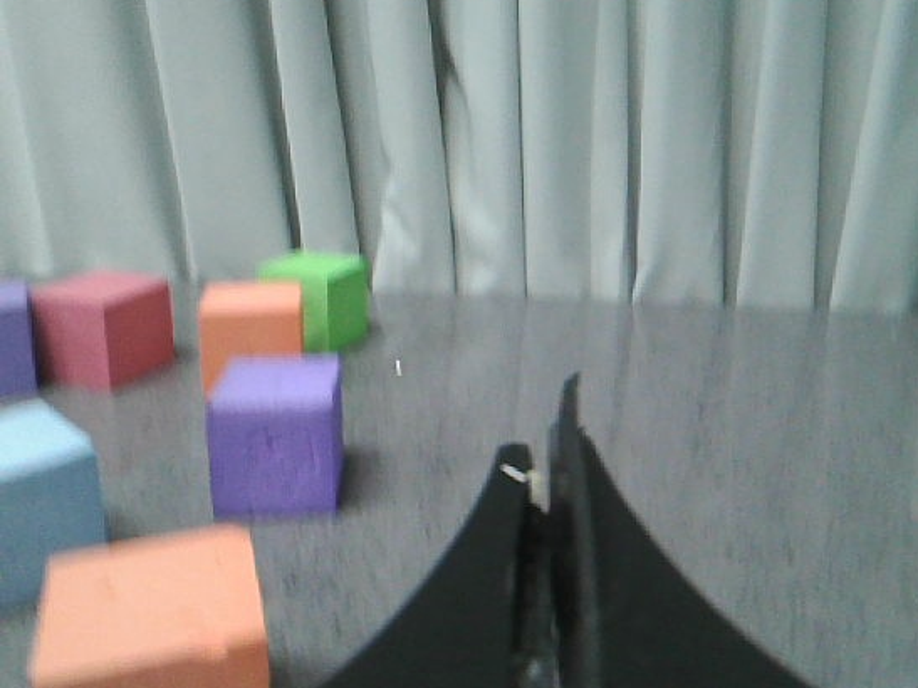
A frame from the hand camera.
To reach the orange cube near (151,616), the hand has to go left.
To be level with the orange cube near (151,616), the gripper must still advance 10 cm.
